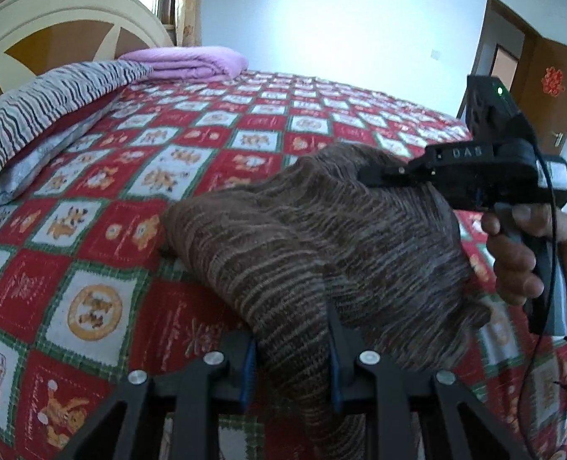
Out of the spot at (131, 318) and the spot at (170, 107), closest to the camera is the spot at (131, 318).
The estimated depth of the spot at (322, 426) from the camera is 0.083 m.
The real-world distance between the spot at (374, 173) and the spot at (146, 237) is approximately 0.216 m.
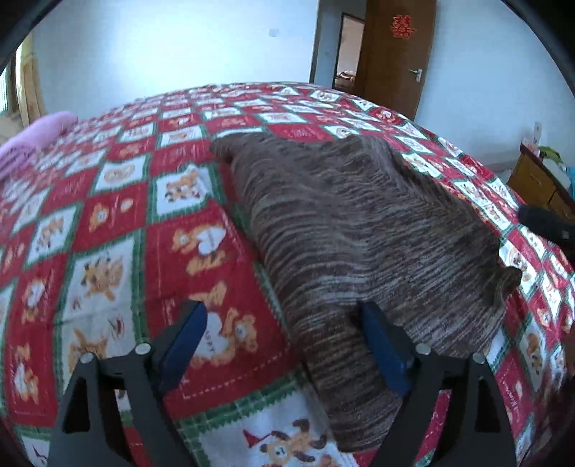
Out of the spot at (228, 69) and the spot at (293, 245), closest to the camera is the spot at (293, 245).
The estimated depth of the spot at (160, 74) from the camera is 1.190 m.
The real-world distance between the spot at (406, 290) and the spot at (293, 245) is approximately 0.075 m.
